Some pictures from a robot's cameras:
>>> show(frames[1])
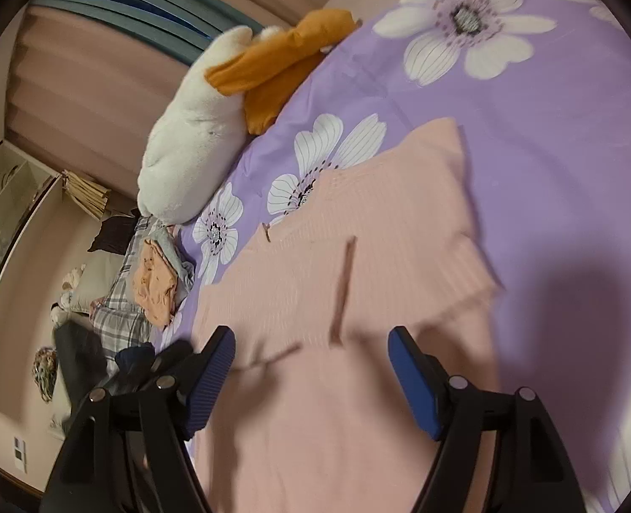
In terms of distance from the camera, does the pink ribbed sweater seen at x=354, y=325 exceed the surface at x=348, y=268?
no
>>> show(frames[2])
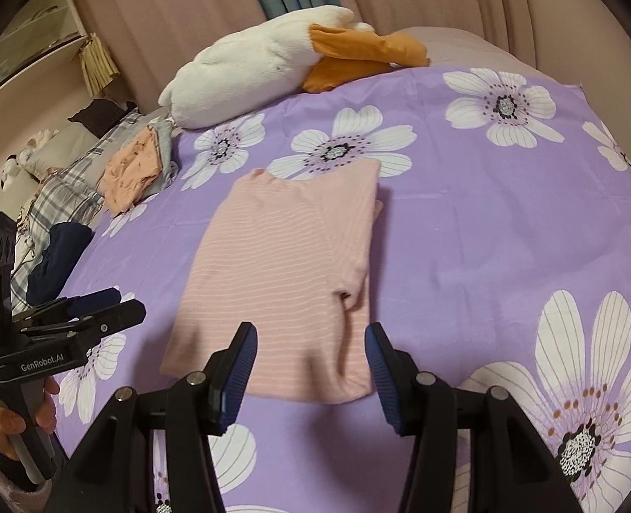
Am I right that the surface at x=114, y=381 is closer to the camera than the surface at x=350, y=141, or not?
yes
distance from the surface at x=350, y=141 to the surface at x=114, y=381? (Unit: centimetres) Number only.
49.5
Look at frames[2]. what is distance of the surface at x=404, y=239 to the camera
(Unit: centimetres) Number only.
23.7
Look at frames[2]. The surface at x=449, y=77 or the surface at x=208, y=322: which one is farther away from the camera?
surface at x=449, y=77
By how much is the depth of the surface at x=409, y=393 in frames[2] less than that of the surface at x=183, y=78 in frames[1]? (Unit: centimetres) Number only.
83.3
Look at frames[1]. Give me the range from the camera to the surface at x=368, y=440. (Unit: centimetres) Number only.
12.5
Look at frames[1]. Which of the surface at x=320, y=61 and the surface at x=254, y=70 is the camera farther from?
surface at x=320, y=61
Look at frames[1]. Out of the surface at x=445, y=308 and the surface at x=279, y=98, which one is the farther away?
surface at x=279, y=98
